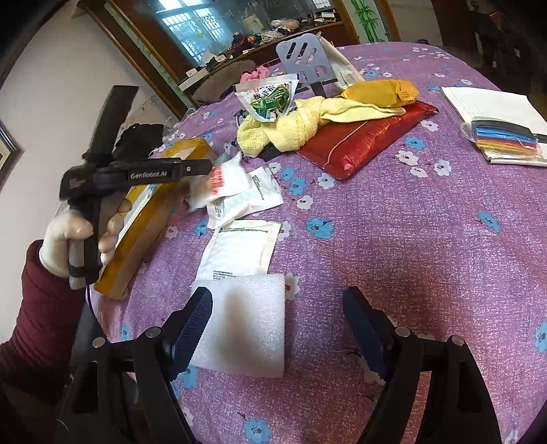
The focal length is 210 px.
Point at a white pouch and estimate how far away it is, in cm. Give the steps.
Position in the image: (263, 196)
Opposite edges: (207, 209), (277, 183)
Size in pixels = √((277 − 207)² + (209 − 183)²) = 75 px
Physical size ≈ 7.5 cm
Depth = focal length × physical size / size in pixels = 210 × 7.5 / 75 = 21.0 cm
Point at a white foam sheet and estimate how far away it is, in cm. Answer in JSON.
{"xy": [242, 340], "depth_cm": 11.8}
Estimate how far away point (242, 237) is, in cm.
18.1
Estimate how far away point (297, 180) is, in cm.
19.7
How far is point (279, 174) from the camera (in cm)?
21.3
